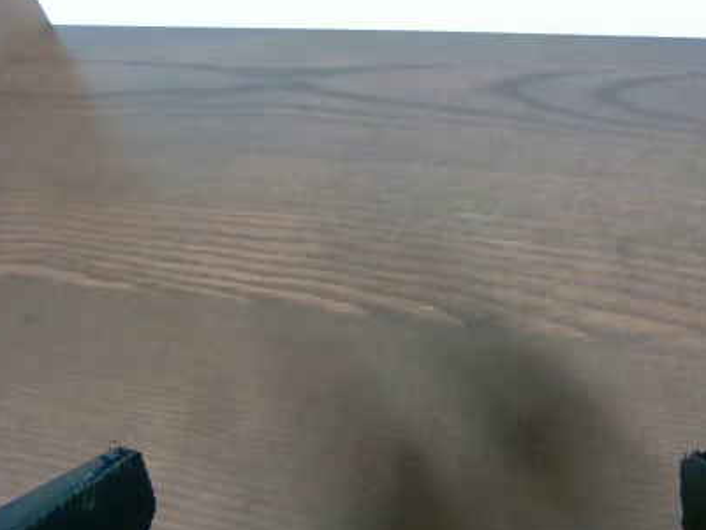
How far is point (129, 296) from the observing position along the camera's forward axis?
39.3cm

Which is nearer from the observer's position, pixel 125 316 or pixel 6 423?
pixel 6 423

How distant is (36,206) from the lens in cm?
46.9

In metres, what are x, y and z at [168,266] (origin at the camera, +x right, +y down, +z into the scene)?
(-0.125, 0.002, 0.405)

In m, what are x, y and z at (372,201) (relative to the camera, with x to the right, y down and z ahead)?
(0.015, -0.046, 0.420)

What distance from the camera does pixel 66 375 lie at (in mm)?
358

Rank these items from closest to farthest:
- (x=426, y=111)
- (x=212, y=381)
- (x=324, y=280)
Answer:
1. (x=212, y=381)
2. (x=324, y=280)
3. (x=426, y=111)

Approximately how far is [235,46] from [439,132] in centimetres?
25.9

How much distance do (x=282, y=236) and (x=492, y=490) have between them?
22.2cm

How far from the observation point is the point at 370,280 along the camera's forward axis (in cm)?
37.1

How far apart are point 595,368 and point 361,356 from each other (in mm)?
133

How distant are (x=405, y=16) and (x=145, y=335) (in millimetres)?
397

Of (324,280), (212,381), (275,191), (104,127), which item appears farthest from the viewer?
(104,127)

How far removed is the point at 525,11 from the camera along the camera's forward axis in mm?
535

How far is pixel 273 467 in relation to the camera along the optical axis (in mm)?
300

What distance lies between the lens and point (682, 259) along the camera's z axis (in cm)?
34.6

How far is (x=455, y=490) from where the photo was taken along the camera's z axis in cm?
27.7

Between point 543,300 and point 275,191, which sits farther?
point 275,191

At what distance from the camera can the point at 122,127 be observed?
52.6cm

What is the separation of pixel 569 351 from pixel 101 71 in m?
0.526

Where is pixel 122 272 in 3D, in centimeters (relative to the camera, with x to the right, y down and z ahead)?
(-15.7, 0.5, 40.9)

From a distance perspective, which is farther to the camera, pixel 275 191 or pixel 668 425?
pixel 275 191

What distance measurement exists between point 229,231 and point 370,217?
3.99 inches
